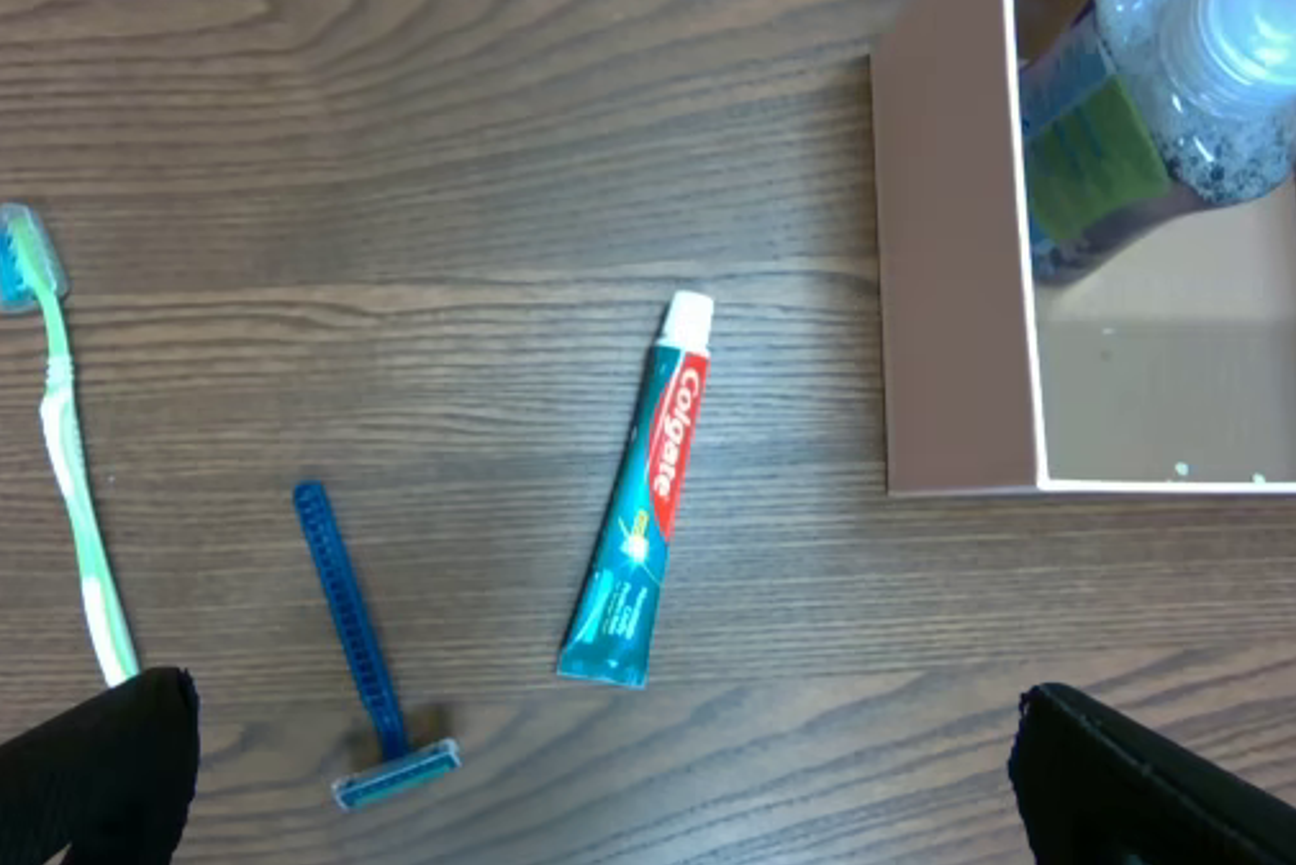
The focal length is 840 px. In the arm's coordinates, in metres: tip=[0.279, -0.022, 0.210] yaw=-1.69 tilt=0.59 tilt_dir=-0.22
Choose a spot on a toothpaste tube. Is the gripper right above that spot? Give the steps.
Toothpaste tube: at (604, 648)
Where the gripper would land: (566, 583)
Offset right in the image ≈ 0.014 m
Offset up in the image ≈ -0.023 m
Image right, in the arm's axes = (cos(yaw), sin(yaw)) = (cos(-1.69), sin(-1.69)) = (-0.119, -0.993)
Image up, in the arm's axes = (-sin(yaw), cos(yaw)) = (0.993, -0.119)
Move = offset right · image right + offset up · image up = 0.014 · (-0.119, -0.993) + (-0.023) · (0.993, -0.119) = (-0.025, -0.011) m
Goal = tip + move = (0.279, -0.022) + (-0.025, -0.011) = (0.254, -0.033) m
Length of the move = √((-0.025)² + (-0.011)²) = 0.027 m
Lined up (within 0.02 m)? 0.027 ≥ 0.02, so no
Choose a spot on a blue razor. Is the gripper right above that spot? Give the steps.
Blue razor: at (411, 768)
Where the gripper would land: (566, 583)
Offset right in the image ≈ -0.052 m
Offset up in the image ≈ -0.063 m
Image right, in the arm's axes = (cos(yaw), sin(yaw)) = (cos(-1.69), sin(-1.69)) = (-0.119, -0.993)
Image up, in the arm's axes = (-sin(yaw), cos(yaw)) = (0.993, -0.119)
Move = offset right · image right + offset up · image up = -0.052 · (-0.119, -0.993) + (-0.063) · (0.993, -0.119) = (-0.056, 0.059) m
Goal = tip + move = (0.279, -0.022) + (-0.056, 0.059) = (0.223, 0.037) m
Length of the move = √((-0.056)² + 0.059²) = 0.081 m
Lined up (within 0.02 m)? 0.081 ≥ 0.02, so no
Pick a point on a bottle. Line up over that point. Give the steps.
Bottle: at (1163, 109)
Where the gripper would land: (566, 583)
Offset right in the image ≈ 0.169 m
Offset up in the image ≈ 0.142 m
Image right, in the arm's axes = (cos(yaw), sin(yaw)) = (cos(-1.69), sin(-1.69)) = (-0.119, -0.993)
Image up, in the arm's axes = (-sin(yaw), cos(yaw)) = (0.993, -0.119)
Move = offset right · image right + offset up · image up = 0.169 · (-0.119, -0.993) + 0.142 · (0.993, -0.119) = (0.121, -0.185) m
Goal = tip + move = (0.279, -0.022) + (0.121, -0.185) = (0.400, -0.207) m
Length of the move = √(0.121² + (-0.185)²) = 0.221 m
Lined up before the move (within 0.02 m)? 0.221 ≥ 0.02, so no
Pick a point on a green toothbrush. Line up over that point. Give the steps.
Green toothbrush: at (24, 281)
Where the gripper would land: (566, 583)
Offset right in the image ≈ -0.199 m
Offset up in the image ≈ 0.107 m
Image right, in the arm's axes = (cos(yaw), sin(yaw)) = (cos(-1.69), sin(-1.69)) = (-0.119, -0.993)
Image up, in the arm's axes = (-sin(yaw), cos(yaw)) = (0.993, -0.119)
Move = offset right · image right + offset up · image up = -0.199 · (-0.119, -0.993) + 0.107 · (0.993, -0.119) = (0.130, 0.185) m
Goal = tip + move = (0.279, -0.022) + (0.130, 0.185) = (0.409, 0.163) m
Length of the move = √(0.130² + 0.185²) = 0.226 m
Lined up before the move (within 0.02 m)? 0.226 ≥ 0.02, so no
